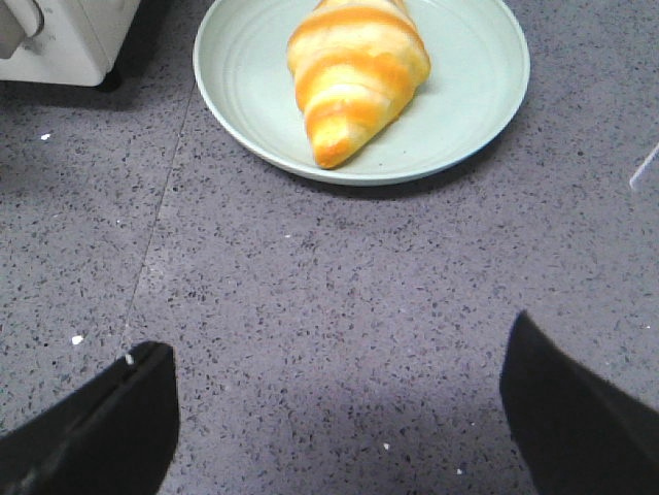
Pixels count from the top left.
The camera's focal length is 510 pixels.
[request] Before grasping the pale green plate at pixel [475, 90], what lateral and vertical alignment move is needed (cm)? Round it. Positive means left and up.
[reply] [-9, +4]
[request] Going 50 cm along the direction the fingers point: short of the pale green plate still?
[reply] No.
